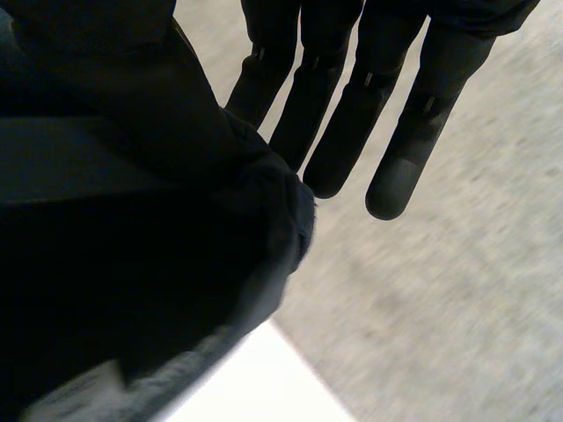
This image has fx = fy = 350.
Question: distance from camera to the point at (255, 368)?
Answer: The camera is separated from the point at (255, 368) by 42.9 centimetres.

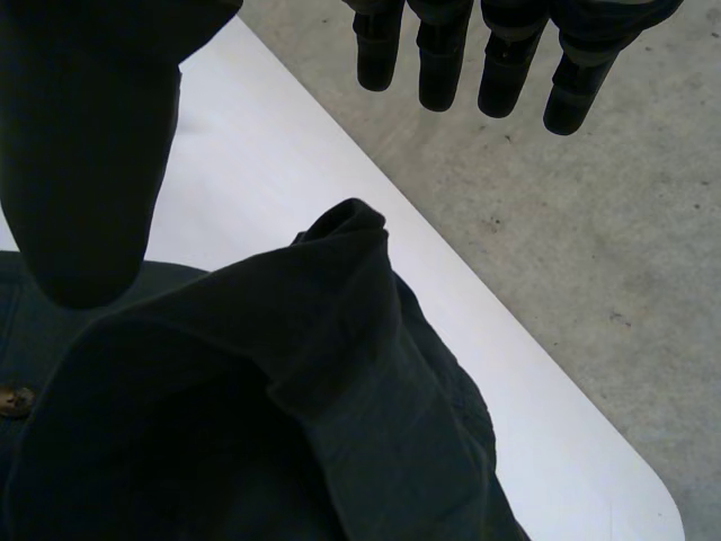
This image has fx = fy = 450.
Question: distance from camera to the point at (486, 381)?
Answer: The camera is separated from the point at (486, 381) by 51.4 centimetres.

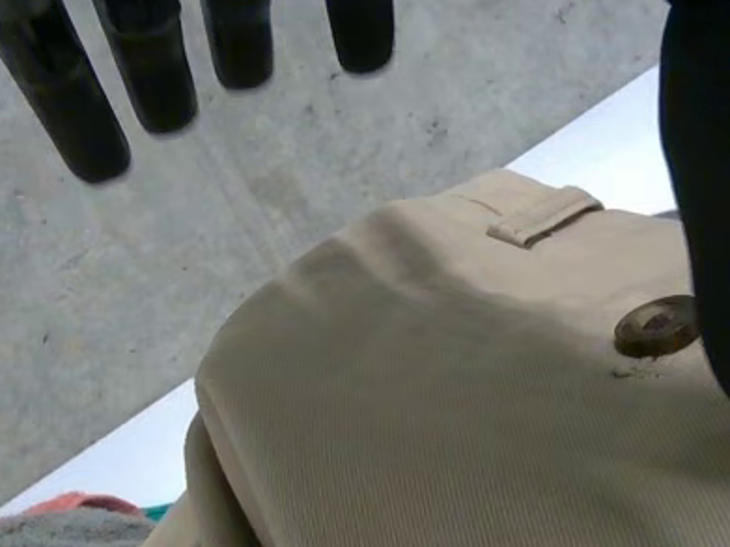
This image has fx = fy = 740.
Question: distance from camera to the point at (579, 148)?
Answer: The camera is separated from the point at (579, 148) by 74.1 centimetres.

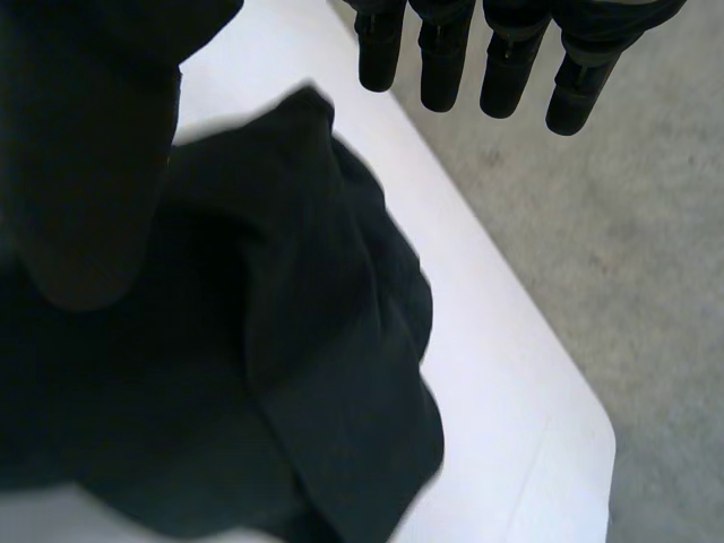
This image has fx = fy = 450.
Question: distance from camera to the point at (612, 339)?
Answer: The camera is separated from the point at (612, 339) by 63.5 centimetres.

